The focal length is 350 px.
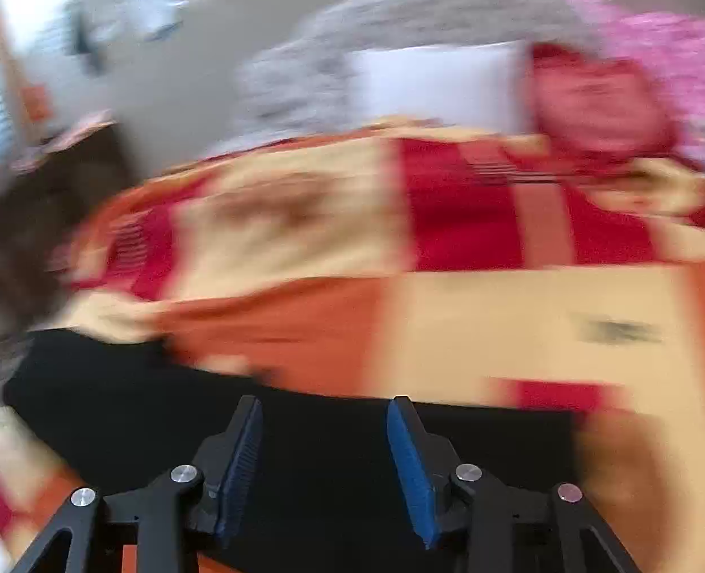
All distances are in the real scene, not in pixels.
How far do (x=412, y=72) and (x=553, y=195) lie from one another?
594 millimetres

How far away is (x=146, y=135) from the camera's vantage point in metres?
1.44

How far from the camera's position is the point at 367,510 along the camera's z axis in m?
0.15

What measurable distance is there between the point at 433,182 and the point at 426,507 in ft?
0.91

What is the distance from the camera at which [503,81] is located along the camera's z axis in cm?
63.9

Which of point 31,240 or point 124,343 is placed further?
point 31,240

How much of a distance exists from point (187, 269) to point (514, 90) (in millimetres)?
757

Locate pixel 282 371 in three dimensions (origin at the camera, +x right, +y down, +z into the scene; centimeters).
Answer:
(-5.1, 6.2, 24.9)

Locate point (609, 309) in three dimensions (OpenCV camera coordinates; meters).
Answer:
(0.200, 0.012, 0.218)

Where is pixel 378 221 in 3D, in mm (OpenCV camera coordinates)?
(24, -58, 311)

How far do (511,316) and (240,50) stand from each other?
1388 mm

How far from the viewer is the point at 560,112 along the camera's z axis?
2.008ft

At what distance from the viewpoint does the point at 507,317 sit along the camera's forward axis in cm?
24.1

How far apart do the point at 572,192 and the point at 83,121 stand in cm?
226.3

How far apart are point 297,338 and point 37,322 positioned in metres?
2.30

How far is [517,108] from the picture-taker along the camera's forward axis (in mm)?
650

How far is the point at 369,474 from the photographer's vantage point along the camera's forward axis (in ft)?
0.54

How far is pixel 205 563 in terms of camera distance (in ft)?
0.46

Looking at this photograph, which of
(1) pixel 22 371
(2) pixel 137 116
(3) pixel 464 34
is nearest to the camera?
(1) pixel 22 371

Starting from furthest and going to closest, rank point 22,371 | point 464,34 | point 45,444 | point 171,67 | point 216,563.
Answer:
point 171,67
point 464,34
point 22,371
point 45,444
point 216,563

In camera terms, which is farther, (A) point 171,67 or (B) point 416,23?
(A) point 171,67

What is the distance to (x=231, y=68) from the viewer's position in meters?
1.15

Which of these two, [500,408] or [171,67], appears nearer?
[500,408]
